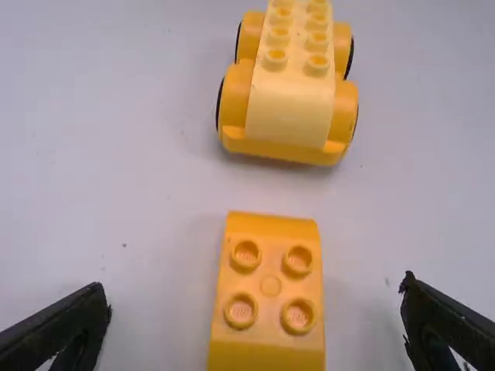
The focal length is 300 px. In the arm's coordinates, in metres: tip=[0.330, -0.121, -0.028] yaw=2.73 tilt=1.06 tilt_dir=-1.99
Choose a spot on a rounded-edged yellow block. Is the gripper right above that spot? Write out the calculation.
Rounded-edged yellow block: at (270, 329)
Spot straight below the gripper: (255, 297)
Offset right in the image ~ 0.004 m
Offset up in the image ~ -0.010 m
Image right, in the arm's axes = (cos(yaw), sin(yaw)) = (cos(2.73), sin(2.73)) = (-0.916, 0.400)
Image up, in the arm's axes = (-sin(yaw), cos(yaw)) = (-0.400, -0.916)
Move = offset right * image right + offset up * image up = 0.004 * (-0.916, 0.400) + (-0.010) * (-0.400, -0.916) = (0.000, 0.011) m
Target = tip + move = (0.330, -0.121) + (0.000, 0.011) = (0.330, -0.110) m
Distance to move = sqrt(0.000**2 + 0.011**2) = 0.011 m
Lined up (within 0.02 m)? 0.011 < 0.02, so yes
